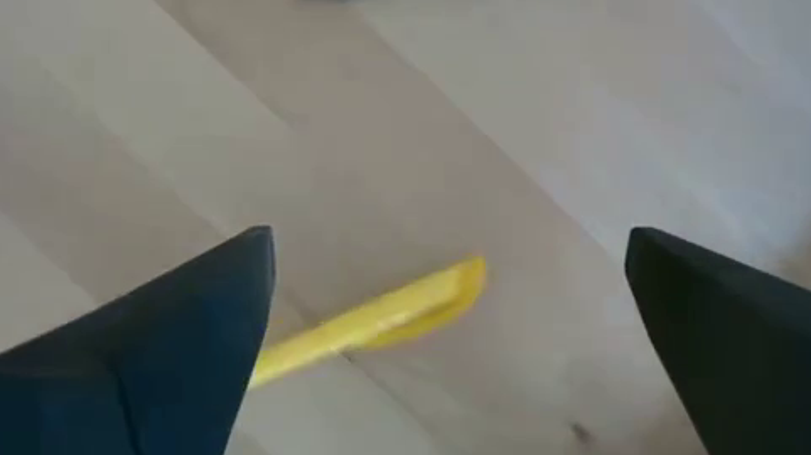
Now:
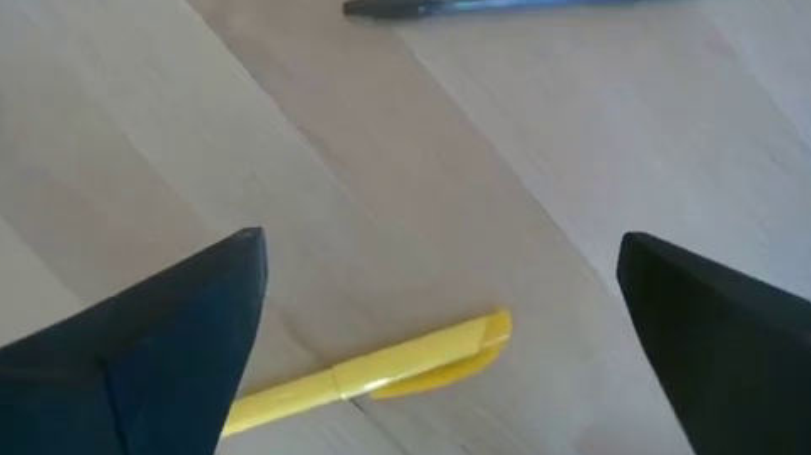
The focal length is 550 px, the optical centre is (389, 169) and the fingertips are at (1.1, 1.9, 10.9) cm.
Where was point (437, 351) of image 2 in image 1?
[416, 302]
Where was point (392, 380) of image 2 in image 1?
[378, 332]
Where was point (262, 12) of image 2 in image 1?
[217, 0]
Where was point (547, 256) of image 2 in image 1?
[515, 203]
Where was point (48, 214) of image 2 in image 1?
[45, 210]
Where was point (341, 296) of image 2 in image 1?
[323, 259]
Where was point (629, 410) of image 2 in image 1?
[608, 345]
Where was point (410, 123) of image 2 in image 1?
[371, 89]
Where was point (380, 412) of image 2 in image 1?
[370, 362]
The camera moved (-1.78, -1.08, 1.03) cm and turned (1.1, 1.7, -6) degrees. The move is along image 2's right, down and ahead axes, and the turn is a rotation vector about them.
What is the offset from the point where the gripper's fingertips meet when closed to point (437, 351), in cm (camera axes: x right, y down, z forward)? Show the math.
Match in image 1: (416, 302)
Lens distortion: small
Without the rotation = (416, 302) rotated by (-1.1, -1.7, 6) degrees = (385, 314)
Parallax in x = 385 − 437 = -52 px
Pixels from centre = 385 − 389 = -4 px
Depth = (focal length × move right − pixels from centre × move ahead) / parallax = (550 × (-1.78) − (-4) × 1.03) / (-52) = (-979 − (-4.12)) / (-52) = -974.88 / (-52) = 18.7 cm
Right of the camera = (x − centre x) × depth / focal length = (437 − 389) × 18.7 / 550 = 1.6 cm
Down from the camera = (y − centre y) × depth / focal length = (351 − 169) × 18.7 / 550 = 6.2 cm
From the fingertips = (right, down, depth) − fingertips = (1.6, 6.2, 18.7) − (1.1, 1.9, 10.9) = (0.5, 4.3, 7.8) cm
Between the fingers? no
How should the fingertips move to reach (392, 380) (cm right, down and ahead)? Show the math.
Match in image 1: (378, 332)
Lens distortion: small
Without the rotation = (378, 332) rotated by (-1.1, -1.7, 6) degrees = (344, 341)
Parallax in x = 344 − 392 = -48 px
Pixels from centre = 344 − 389 = -45 px
Depth = (focal length × move right − pixels from centre × move ahead) / parallax = (550 × (-1.78) − (-45) × 1.03) / (-48) = (-979 − (-46.35)) / (-48) = -932.65 / (-48) = 19.4 cm
Right of the camera = (x − centre x) × depth / focal length = (392 − 389) × 19.4 / 550 = 0.1 cm
Down from the camera = (y − centre y) × depth / focal length = (380 − 169) × 19.4 / 550 = 7.4 cm
From the fingertips = (right, down, depth) − fingertips = (0.1, 7.4, 19.4) − (1.1, 1.9, 10.9) = (-1.0, 5.5, 8.5) cm
Between the fingers? no
